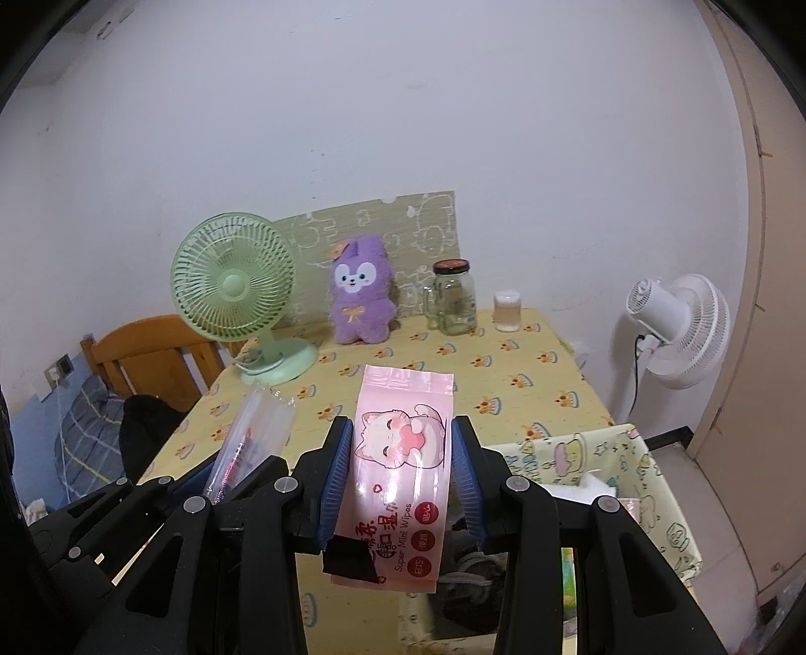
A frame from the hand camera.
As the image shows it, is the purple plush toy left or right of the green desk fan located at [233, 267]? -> Right
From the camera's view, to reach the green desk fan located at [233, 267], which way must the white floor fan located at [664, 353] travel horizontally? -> Left
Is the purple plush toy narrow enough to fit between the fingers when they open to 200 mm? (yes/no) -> Yes
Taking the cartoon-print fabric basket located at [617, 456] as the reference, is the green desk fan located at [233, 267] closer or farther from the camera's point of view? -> Farther
